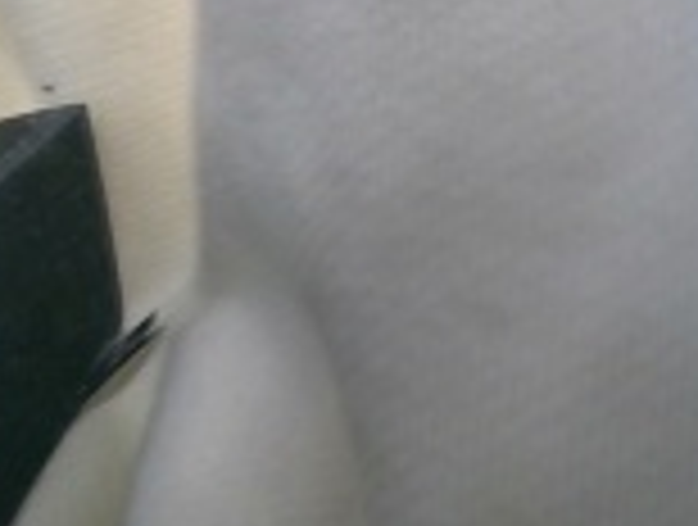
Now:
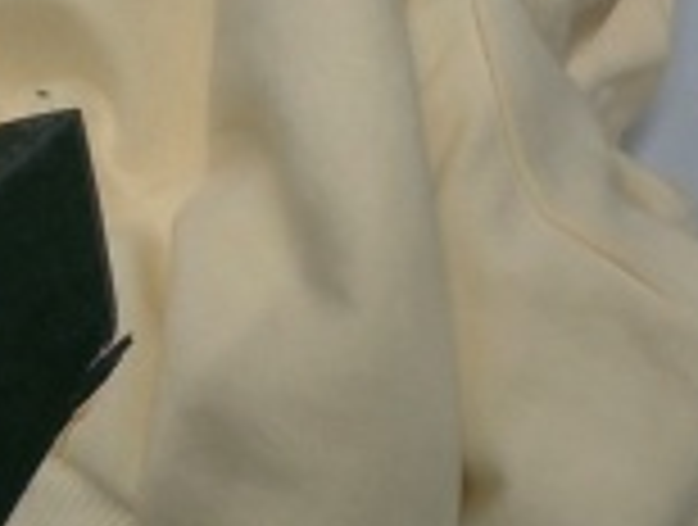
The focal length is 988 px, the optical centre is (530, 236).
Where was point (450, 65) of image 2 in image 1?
out of view
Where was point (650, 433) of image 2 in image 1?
out of view
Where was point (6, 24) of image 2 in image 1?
out of view
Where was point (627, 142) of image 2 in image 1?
out of view
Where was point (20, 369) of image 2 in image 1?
on the gripper
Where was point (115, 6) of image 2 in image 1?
out of view
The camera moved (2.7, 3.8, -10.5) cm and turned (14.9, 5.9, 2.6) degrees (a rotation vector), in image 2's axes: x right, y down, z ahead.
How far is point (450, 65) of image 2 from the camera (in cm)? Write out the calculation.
Match in image 1: out of view, so can't triangulate
Depth by eye ≈ 16.7 cm
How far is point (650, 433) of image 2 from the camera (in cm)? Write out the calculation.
Match in image 1: out of view, so can't triangulate
Depth by eye ≈ 14.5 cm
